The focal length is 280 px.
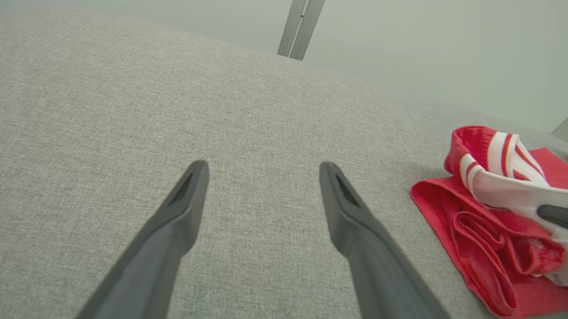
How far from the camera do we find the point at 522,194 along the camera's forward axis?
0.211 meters

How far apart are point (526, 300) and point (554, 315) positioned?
3.9 centimetres

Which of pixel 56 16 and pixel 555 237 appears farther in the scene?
pixel 56 16

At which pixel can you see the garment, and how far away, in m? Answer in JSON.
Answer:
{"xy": [499, 227], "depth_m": 0.211}

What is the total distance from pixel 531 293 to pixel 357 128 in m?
0.194

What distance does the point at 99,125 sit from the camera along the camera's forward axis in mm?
203

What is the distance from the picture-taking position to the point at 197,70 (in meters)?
0.304

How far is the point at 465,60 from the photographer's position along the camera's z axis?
82.4 cm

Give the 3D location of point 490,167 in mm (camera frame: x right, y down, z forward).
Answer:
(165, 6, 234)

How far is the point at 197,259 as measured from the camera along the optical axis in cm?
16.0

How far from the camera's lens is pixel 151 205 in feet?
0.563

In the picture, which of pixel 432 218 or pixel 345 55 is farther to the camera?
pixel 345 55

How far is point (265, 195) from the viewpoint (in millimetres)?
206

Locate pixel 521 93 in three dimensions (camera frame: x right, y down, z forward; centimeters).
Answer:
(75.2, -20.9, 91.7)

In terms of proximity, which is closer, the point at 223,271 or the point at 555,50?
the point at 223,271

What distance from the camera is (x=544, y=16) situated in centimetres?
75.6

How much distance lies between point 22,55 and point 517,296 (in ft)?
1.546

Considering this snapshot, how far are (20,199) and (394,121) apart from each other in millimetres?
363
